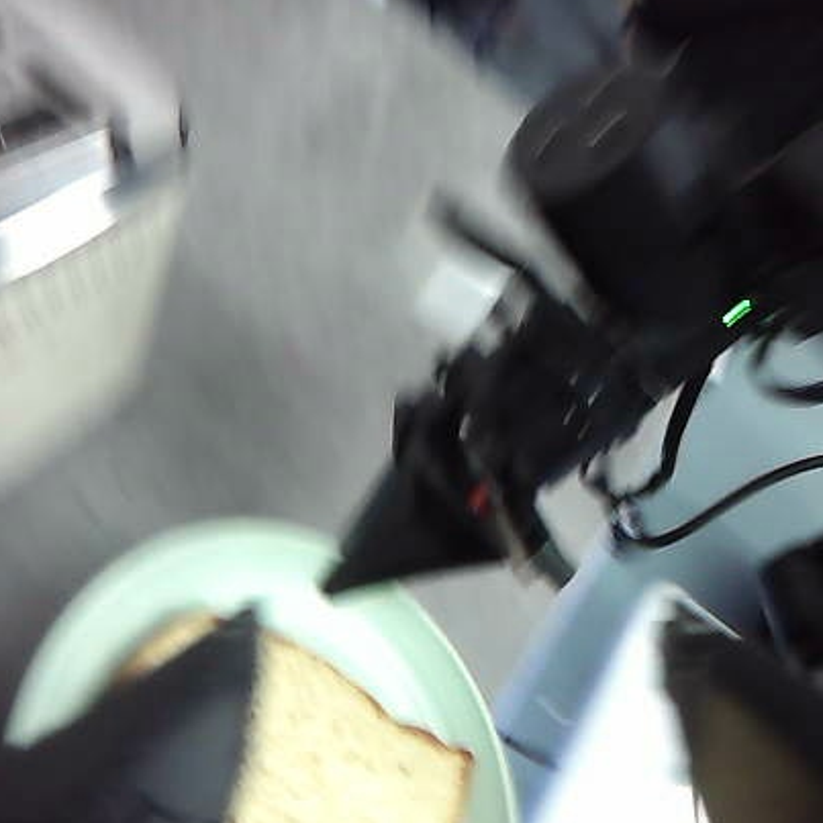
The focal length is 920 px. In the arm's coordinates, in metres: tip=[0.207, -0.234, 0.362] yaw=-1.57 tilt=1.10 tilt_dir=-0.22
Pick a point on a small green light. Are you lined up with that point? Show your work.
Small green light: at (736, 313)
Going straight down, the gripper lands: below the image
Gap right in the image ≈ 0.106 m
Gap up in the image ≈ 0.148 m
Image right, in the arm's axes = (cos(yaw), sin(yaw)) = (cos(-1.57), sin(-1.57)) = (0.001, -1.000)
Image up, in the arm's axes = (-sin(yaw), cos(yaw)) = (1.000, 0.001)
Move = gap right × image right + gap up × image up = 0.106 × (0.001, -1.000) + 0.148 × (1.000, 0.001) = (0.148, -0.106) m
Target = tip + move = (0.207, -0.234) + (0.148, -0.106) = (0.355, -0.340) m
Distance to move = √(0.148² + (-0.106)²) = 0.182 m
Lined up (within 0.02 m)? 0.182 ≥ 0.02, so no
